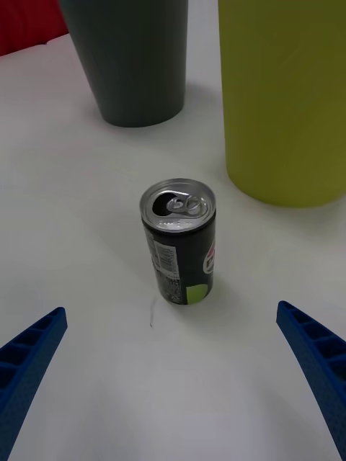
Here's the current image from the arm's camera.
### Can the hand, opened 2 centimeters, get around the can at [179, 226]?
no

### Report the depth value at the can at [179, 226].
Somewhere near 18.1 centimeters.

